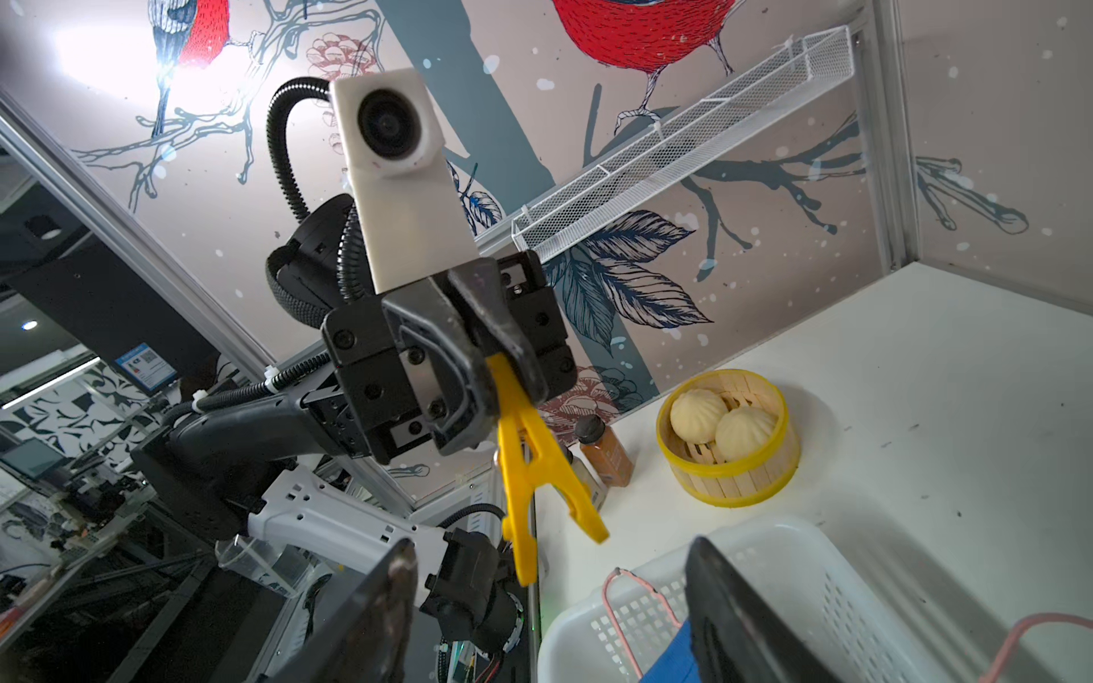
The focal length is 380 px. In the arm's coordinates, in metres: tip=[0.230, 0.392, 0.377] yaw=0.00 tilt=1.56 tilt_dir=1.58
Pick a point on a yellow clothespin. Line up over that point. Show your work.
Yellow clothespin: at (532, 467)
Spot straight below the gripper: below the picture
Gap right in the picture ≈ 0.002 m
Gap up in the picture ≈ 0.014 m
Picture right, in the arm's axes = (cos(yaw), sin(yaw)) = (cos(0.00), sin(0.00)) = (1.000, 0.000)
Picture up, in the arm's axes = (-sin(yaw), cos(yaw)) = (0.000, 1.000)
Move = gap right × picture right + gap up × picture up = 0.002 × (1.000, 0.000) + 0.014 × (0.000, 1.000) = (0.002, 0.014) m
New position = tip + move = (0.230, 0.392) + (0.002, 0.014) = (0.232, 0.406) m
Length of the move = √(0.002² + 0.014²) = 0.014 m
Lined up before the move (within 0.02 m)? 0.014 < 0.02, so yes
